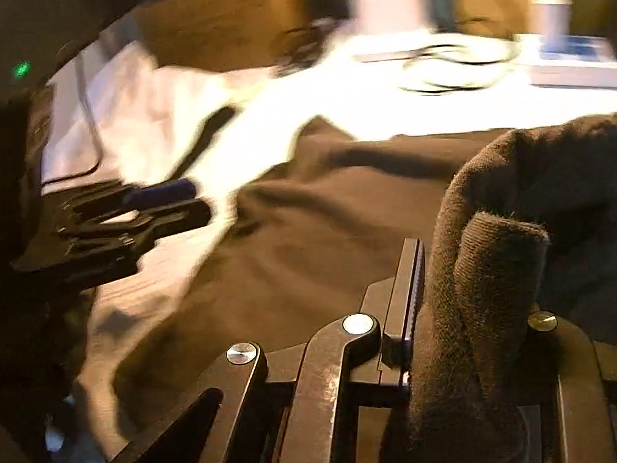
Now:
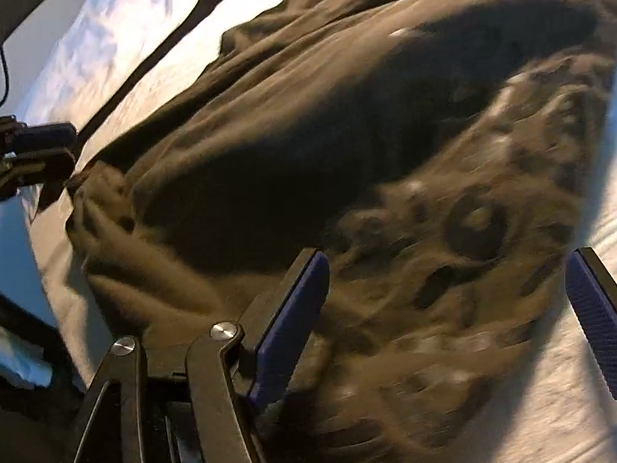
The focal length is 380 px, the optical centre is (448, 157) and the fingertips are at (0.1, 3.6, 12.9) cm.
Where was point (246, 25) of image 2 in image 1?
[259, 190]
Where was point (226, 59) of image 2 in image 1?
[246, 231]
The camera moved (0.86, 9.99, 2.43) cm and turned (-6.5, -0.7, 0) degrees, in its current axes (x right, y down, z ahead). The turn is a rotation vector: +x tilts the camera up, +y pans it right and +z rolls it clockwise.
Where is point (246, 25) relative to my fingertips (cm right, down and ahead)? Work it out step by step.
In image 1: (259, 190)
Lens distortion: too large to triangulate
Estimated depth ~ 24.4 cm
Right of the camera ~ -15.2 cm
Down from the camera ~ -9.9 cm
From the fingertips = (right, down, depth) - fingertips = (-15.2, -9.9, 24.4) - (0.1, 3.6, 12.9) = (-15.3, -13.5, 11.5) cm
Between the fingers? no
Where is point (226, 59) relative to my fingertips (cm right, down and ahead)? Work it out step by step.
In image 1: (246, 231)
Lens distortion: too large to triangulate
Estimated depth ~ 23.9 cm
Right of the camera ~ -16.4 cm
Down from the camera ~ -7.3 cm
From the fingertips = (right, down, depth) - fingertips = (-16.4, -7.3, 23.9) - (0.1, 3.6, 12.9) = (-16.5, -10.9, 11.0) cm
Between the fingers? no
